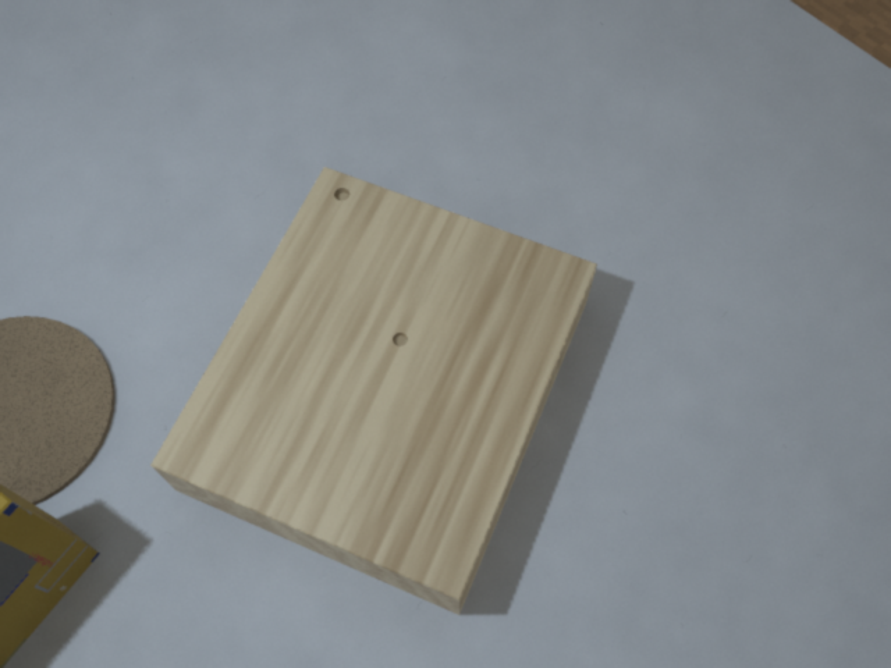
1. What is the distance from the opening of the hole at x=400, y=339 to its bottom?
0.003 m
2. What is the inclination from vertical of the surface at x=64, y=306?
90 degrees
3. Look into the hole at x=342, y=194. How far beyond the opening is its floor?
0.004 m
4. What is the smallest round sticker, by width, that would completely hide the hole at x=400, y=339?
0.007 m
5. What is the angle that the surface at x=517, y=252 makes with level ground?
0 degrees
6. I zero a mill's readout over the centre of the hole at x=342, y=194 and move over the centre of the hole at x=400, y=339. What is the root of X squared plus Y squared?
0.079 m
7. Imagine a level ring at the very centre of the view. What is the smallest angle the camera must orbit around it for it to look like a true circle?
25 degrees
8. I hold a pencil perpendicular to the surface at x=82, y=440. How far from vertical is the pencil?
0 degrees
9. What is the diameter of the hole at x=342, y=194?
0.007 m
